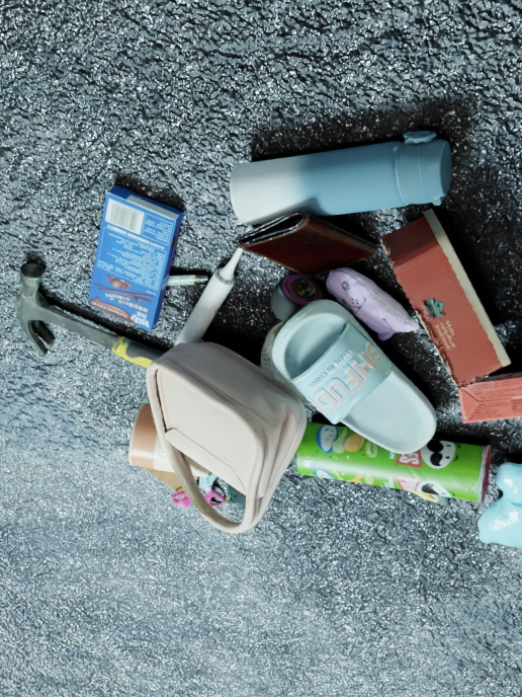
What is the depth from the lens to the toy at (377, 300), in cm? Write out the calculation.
Edges: (334, 269), (405, 333)
Physical span across the view ≈ 10.4 cm
Span in pixels = √((405 − 334)² + (333 − 269)²) = 96 px
Focal length ≈ 930 px
Depth = focal length × physical span / span in pixels = 930 × 10.4 / 96 = 100.8 cm
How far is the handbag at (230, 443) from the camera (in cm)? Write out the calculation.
Edges: (146, 370), (280, 481)
Physical span across the view ≈ 20.8 cm
Span in pixels = √((280 − 146)² + (481 − 370)²) = 174 px
Depth = focal length × physical span / span in pixels = 930 × 20.8 / 174 = 111.2 cm
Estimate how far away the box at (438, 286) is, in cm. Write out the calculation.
Edges: (405, 225), (482, 377)
Physical span across the view ≈ 17.4 cm
Span in pixels = √((482 − 405)² + (377 − 225)²) = 170 px
Depth = focal length × physical span / span in pixels = 930 × 17.4 / 170 = 95.2 cm
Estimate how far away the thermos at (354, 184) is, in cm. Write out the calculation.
Edges: (229, 189), (452, 166)
Physical span across the view ≈ 22.0 cm
Span in pixels = √((452 − 229)² + (189 − 166)²) = 224 px
Depth = focal length × physical span / span in pixels = 930 × 22.0 / 224 = 91.3 cm
